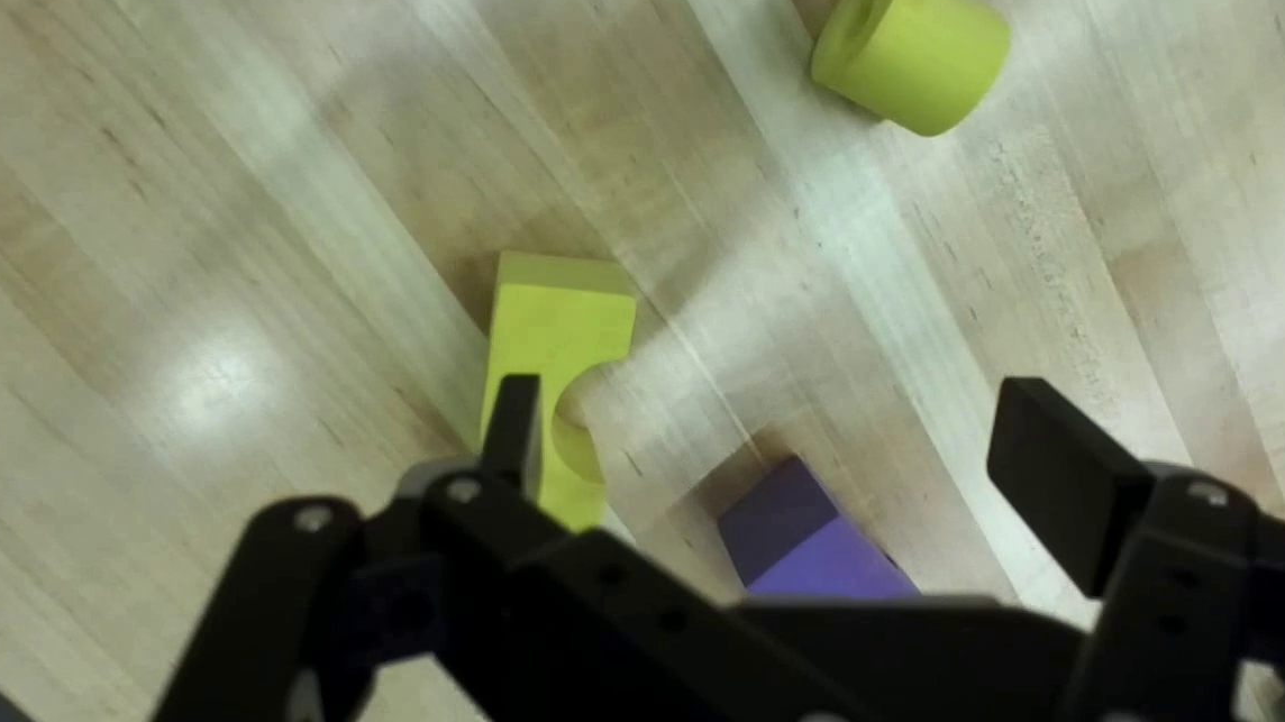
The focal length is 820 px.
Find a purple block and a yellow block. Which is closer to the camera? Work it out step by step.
Purple block: at (800, 551), depth ~ 24.6 cm
Yellow block: at (910, 52), depth ~ 20.9 cm
Depths: 20.9 < 24.6
Closer: yellow block
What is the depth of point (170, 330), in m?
0.244
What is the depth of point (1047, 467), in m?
0.140
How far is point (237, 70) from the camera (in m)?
0.226
